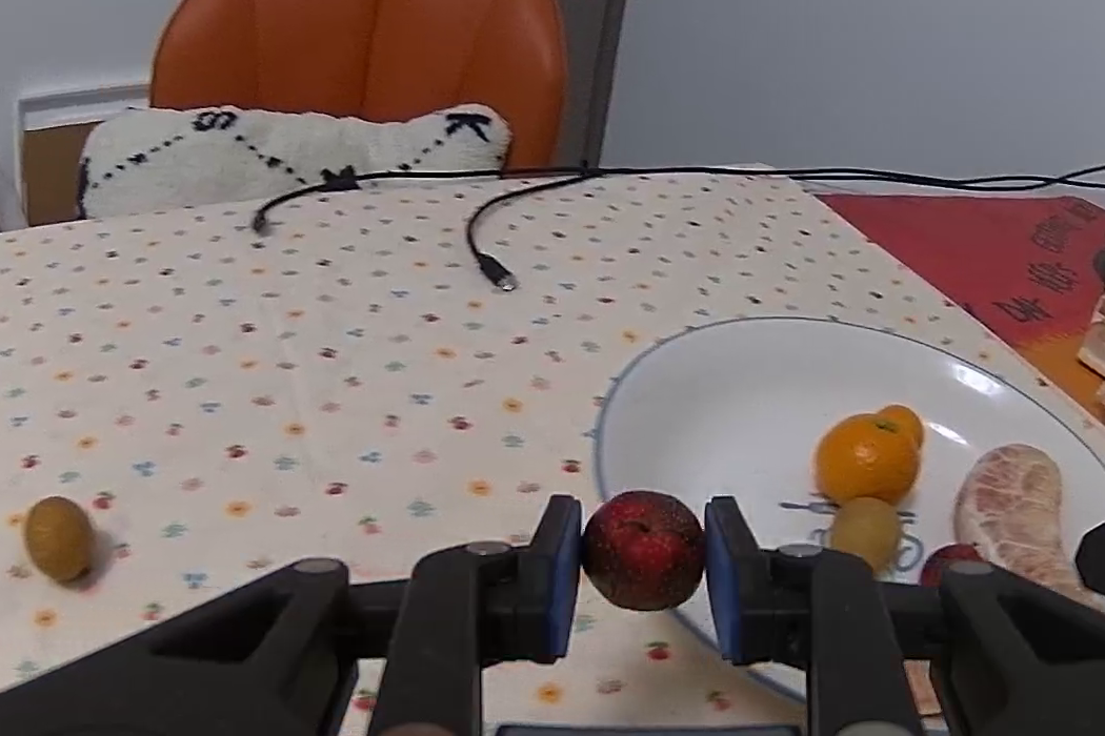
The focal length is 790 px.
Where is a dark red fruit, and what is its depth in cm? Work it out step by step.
Position in the image: (645, 546)
Edges: (643, 491), (643, 610)
Apparent size = 610 − 491 = 119 px
Real size ≈ 2.2 cm
Distance = focal length × real size / apparent size = 790 × 2.2 / 119 = 14.6 cm
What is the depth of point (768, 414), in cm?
31.7
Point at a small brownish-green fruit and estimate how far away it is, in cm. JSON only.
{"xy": [55, 531], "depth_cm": 18.5}
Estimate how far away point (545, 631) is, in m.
0.101
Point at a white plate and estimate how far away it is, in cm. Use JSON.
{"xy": [727, 408], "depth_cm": 30.9}
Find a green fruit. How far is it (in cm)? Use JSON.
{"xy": [867, 527], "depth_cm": 24.9}
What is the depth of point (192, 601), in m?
0.201
